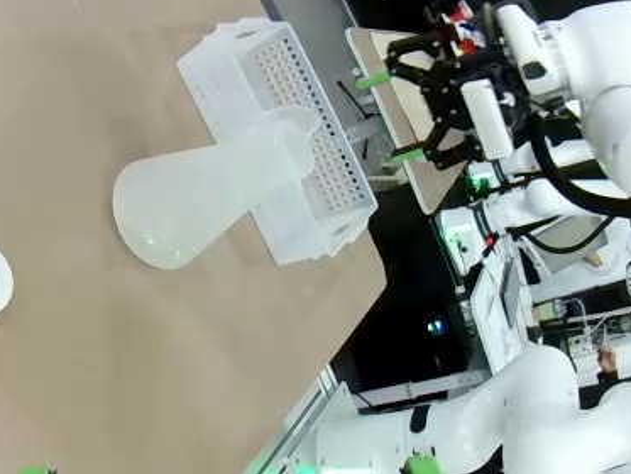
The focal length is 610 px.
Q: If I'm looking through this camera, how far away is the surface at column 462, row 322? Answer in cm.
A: Seen from the camera, the surface at column 462, row 322 lies at a depth of 299 centimetres.
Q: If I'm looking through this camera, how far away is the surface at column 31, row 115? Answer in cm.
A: Seen from the camera, the surface at column 31, row 115 lies at a depth of 46 centimetres.
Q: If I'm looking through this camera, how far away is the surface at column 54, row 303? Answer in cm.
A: Seen from the camera, the surface at column 54, row 303 lies at a depth of 42 centimetres.
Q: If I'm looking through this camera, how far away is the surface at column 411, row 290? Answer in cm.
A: Seen from the camera, the surface at column 411, row 290 lies at a depth of 210 centimetres.
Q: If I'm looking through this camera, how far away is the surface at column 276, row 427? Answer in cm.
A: Seen from the camera, the surface at column 276, row 427 lies at a depth of 61 centimetres.
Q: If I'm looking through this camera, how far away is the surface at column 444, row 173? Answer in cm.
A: Seen from the camera, the surface at column 444, row 173 lies at a depth of 217 centimetres.
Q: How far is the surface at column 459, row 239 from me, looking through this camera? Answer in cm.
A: The range from the camera to the surface at column 459, row 239 is 198 centimetres.
